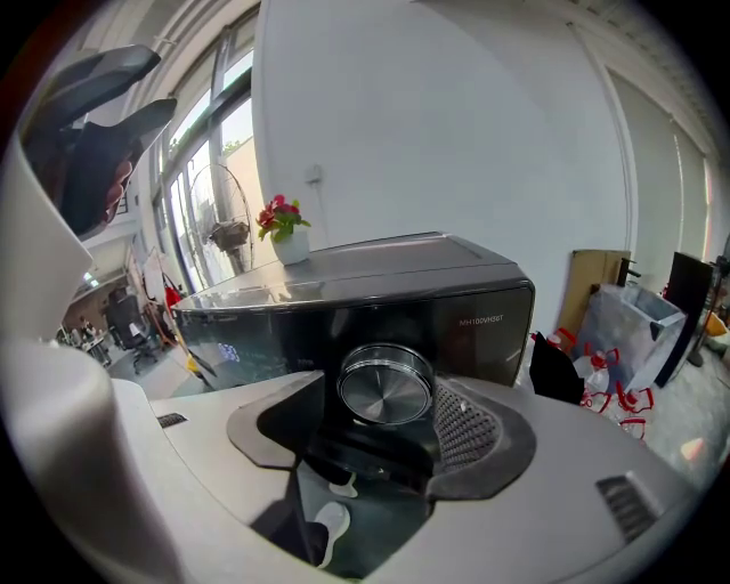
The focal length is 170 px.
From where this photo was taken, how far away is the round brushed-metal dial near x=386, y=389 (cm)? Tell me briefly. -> Roughly 9.2 centimetres.
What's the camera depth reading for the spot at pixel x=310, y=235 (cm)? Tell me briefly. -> Somewhere near 91.6 centimetres.
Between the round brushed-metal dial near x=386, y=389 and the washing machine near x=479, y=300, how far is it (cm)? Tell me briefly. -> ~7.5 centimetres
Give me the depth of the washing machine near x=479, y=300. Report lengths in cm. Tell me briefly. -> 9.0 centimetres.
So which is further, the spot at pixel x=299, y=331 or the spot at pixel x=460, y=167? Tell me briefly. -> It's the spot at pixel x=460, y=167.
